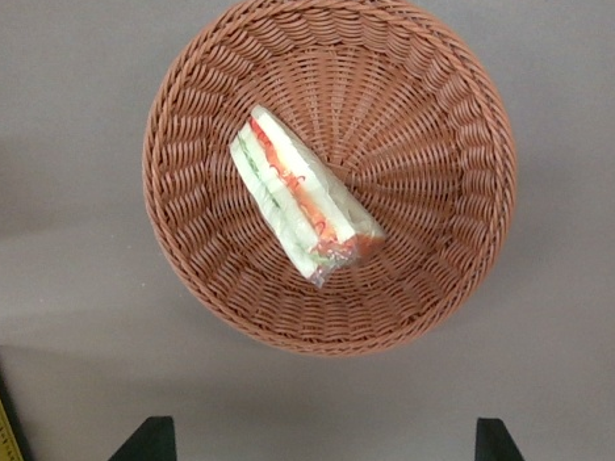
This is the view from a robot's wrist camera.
To line the gripper up with the round reddish-brown wicker basket at <456, 96>, it should move 83 mm to the right and 140 mm up.
To bring the tool in line with the sandwich at <300, 196>, nudge it left.
The fingertips would draw level with the round reddish-brown wicker basket at <456, 96> after a forward move of 257 mm.
The forward distance from the fingertips along the gripper's axis to the sandwich at <300, 196> is 206 mm.
